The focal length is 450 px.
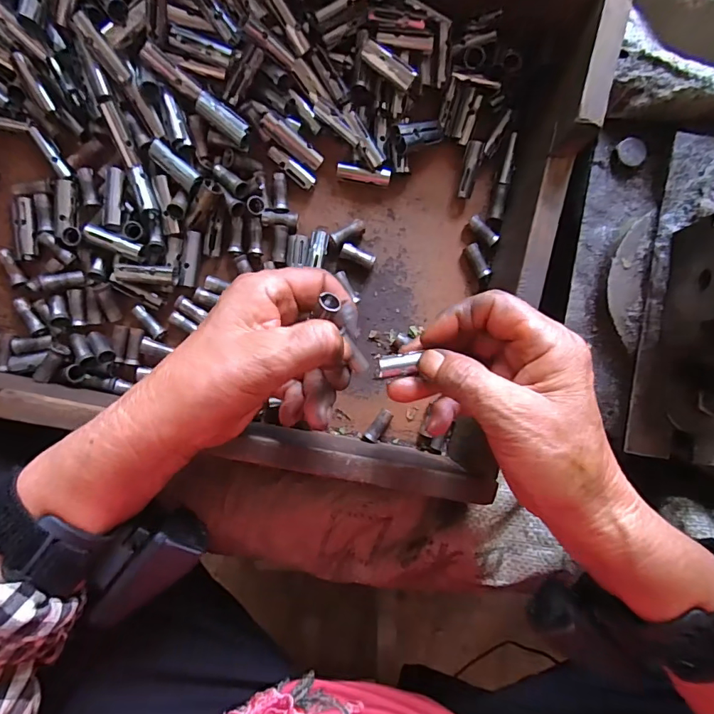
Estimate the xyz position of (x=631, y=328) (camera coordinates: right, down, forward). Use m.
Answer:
(0.176, -0.018, 0.289)

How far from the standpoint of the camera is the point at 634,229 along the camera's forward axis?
0.953 ft

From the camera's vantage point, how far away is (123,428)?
203 mm

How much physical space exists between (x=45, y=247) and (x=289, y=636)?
58.5 cm

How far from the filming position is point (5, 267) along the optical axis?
29.2cm

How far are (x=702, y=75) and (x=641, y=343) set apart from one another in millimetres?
164

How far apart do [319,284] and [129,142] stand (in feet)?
0.524

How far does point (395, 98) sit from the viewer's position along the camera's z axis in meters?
0.304

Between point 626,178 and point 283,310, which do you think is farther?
point 626,178

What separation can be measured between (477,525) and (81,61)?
386 mm

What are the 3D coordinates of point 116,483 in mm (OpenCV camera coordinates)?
(-113, 59, 212)

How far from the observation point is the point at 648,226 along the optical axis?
28.9 cm

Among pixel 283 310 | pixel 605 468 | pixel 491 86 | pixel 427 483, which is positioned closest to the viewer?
pixel 605 468

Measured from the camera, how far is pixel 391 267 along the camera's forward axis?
327 mm

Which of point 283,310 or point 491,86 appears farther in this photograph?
point 491,86

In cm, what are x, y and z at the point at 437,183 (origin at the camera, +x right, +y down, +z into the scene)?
(5.8, -12.5, 32.8)

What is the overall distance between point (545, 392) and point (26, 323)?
316 mm

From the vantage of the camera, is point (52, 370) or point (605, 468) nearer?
point (605, 468)

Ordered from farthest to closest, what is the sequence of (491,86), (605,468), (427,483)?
1. (491,86)
2. (427,483)
3. (605,468)

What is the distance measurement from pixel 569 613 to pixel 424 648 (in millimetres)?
598

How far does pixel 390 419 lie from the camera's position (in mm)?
329

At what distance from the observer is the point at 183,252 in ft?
0.992

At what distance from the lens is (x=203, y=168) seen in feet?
0.957
